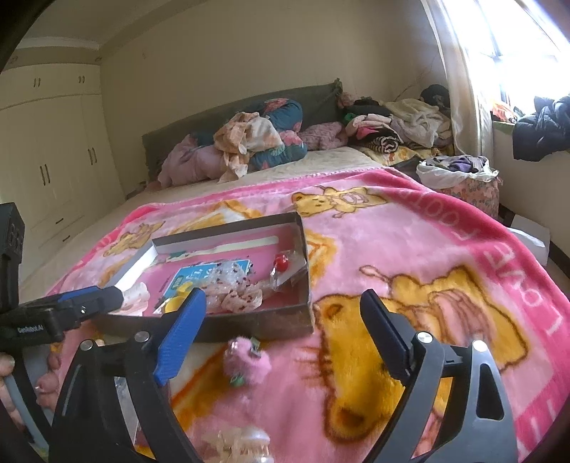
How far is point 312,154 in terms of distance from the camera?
1343 mm

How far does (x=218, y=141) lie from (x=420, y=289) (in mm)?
1295

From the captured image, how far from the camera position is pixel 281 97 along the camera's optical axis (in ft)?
5.83

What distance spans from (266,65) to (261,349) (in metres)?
2.40

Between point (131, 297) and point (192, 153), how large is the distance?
1.30 m

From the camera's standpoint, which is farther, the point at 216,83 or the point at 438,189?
the point at 216,83

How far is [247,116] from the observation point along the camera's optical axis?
116.9 centimetres

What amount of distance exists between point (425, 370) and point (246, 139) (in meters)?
1.25

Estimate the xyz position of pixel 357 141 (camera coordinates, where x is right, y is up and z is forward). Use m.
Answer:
(0.552, 0.684, 1.454)

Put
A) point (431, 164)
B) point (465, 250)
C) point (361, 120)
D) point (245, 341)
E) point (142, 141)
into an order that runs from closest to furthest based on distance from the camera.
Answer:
point (245, 341) → point (465, 250) → point (431, 164) → point (361, 120) → point (142, 141)

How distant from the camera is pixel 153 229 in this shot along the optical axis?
562 mm

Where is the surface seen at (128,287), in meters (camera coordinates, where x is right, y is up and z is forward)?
(-0.262, -0.091, 0.295)

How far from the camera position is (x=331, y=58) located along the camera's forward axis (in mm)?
1651

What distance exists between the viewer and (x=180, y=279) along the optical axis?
299 mm

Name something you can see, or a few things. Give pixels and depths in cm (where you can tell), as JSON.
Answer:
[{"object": "pink cartoon blanket", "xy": [410, 249], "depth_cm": 26.0}, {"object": "pink fluffy hair tie", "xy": [249, 363]}]

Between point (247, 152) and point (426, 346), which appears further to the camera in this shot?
point (247, 152)

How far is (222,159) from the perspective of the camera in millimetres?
1168

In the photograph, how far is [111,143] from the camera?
6.834ft
